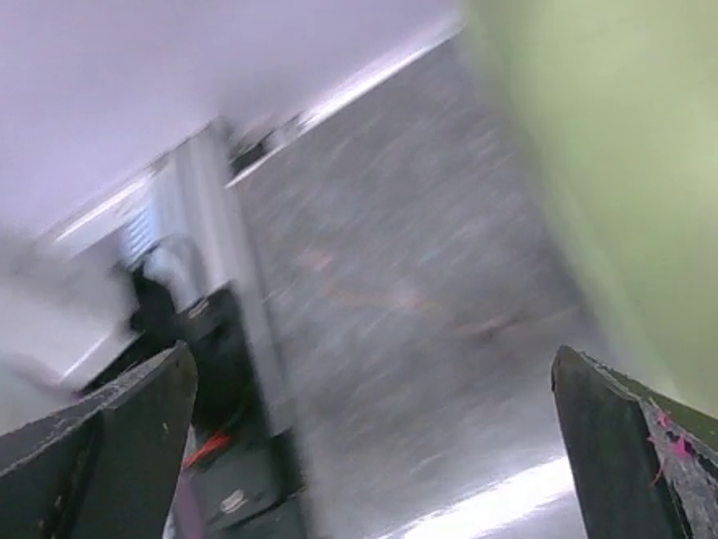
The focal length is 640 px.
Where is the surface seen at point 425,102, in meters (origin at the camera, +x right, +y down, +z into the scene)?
(0.059, -0.148, 0.564)

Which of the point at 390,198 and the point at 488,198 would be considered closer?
the point at 488,198

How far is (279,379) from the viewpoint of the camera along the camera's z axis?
1.665 ft

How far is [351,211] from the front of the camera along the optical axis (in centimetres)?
54.9

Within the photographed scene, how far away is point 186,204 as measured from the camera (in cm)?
65.2

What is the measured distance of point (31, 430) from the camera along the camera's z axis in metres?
0.098

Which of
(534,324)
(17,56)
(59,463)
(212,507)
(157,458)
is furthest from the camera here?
(17,56)

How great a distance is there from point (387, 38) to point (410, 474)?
1.466 ft

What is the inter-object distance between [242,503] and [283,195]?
0.901ft

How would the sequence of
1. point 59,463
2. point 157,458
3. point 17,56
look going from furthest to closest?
1. point 17,56
2. point 157,458
3. point 59,463

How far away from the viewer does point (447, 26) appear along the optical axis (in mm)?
616

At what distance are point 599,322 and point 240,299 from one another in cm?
29.8

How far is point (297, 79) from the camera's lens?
0.676m

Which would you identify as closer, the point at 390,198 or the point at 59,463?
the point at 59,463

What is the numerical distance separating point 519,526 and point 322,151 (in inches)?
14.50

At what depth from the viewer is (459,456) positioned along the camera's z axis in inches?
16.27

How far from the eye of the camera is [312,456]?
46.4 centimetres

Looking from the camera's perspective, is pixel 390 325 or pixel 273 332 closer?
pixel 390 325

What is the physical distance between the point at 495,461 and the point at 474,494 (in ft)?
0.080

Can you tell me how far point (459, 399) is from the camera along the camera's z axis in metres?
0.430

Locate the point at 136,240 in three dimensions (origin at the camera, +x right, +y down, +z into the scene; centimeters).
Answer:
(-22.9, -2.9, 66.5)

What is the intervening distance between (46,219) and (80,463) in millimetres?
725

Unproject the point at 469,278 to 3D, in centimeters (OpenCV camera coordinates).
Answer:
(8.1, 0.7, 46.7)
